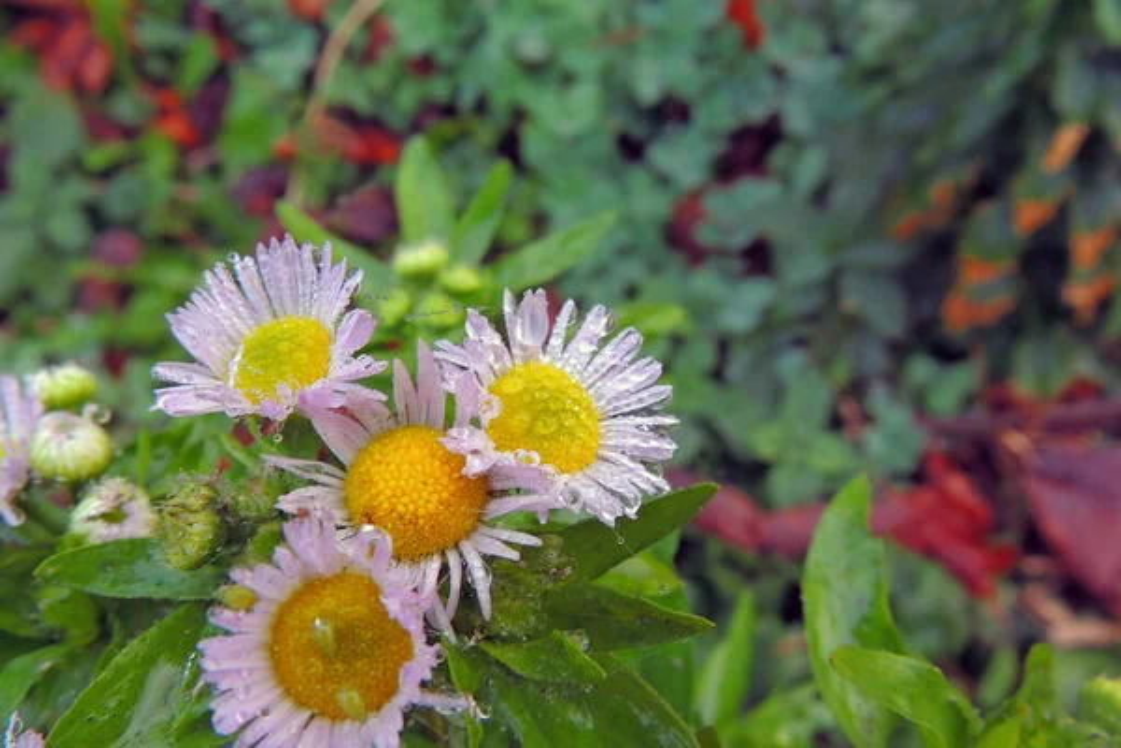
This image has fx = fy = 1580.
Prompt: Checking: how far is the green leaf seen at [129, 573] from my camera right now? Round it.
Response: 11 centimetres

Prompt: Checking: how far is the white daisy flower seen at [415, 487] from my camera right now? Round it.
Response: 11 centimetres

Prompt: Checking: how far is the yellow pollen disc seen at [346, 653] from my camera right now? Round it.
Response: 11 centimetres

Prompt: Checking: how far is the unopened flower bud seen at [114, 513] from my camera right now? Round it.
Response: 12 centimetres

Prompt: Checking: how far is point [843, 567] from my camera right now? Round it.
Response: 13 centimetres

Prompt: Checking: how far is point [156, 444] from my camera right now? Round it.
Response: 13 centimetres

